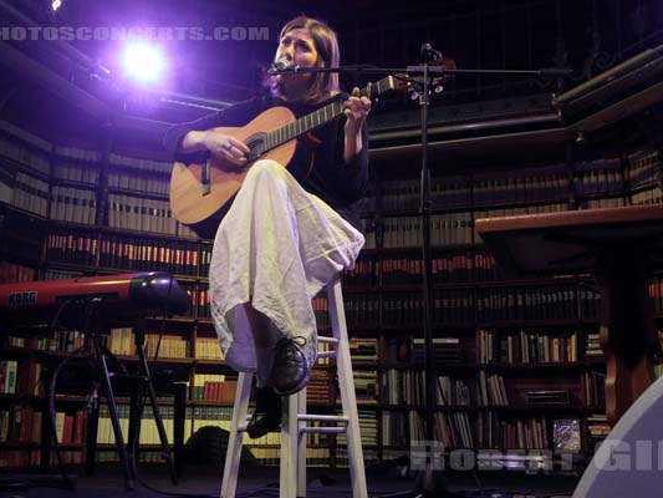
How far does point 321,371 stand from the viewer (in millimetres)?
5101

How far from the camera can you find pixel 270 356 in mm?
1467

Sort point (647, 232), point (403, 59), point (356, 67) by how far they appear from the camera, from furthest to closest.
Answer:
point (403, 59)
point (356, 67)
point (647, 232)

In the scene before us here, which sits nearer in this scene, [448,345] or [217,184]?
[217,184]

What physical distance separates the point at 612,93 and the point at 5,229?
383cm

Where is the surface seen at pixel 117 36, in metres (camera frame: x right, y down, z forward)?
(-1.44, -1.43, 4.74)

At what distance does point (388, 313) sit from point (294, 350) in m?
3.75

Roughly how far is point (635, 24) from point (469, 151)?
1.33 metres

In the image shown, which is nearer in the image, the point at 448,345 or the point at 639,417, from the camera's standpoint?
the point at 639,417

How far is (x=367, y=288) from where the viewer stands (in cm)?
517

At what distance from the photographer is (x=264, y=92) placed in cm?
221

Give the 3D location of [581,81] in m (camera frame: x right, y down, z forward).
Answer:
(1.66, -1.11, 4.73)

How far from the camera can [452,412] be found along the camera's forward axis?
4.83 metres

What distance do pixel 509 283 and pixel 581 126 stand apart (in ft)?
3.72

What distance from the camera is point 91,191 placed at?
5.17 m

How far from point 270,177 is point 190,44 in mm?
4515

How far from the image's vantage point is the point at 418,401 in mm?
4826

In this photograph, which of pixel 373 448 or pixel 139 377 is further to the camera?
pixel 373 448

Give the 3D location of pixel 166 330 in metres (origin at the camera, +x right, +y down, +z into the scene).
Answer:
(-1.23, 0.61, 5.26)

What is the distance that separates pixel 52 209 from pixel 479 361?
10.3 ft

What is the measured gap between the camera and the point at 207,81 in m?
5.65

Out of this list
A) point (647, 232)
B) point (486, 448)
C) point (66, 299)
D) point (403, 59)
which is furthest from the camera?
point (403, 59)

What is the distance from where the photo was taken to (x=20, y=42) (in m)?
3.95
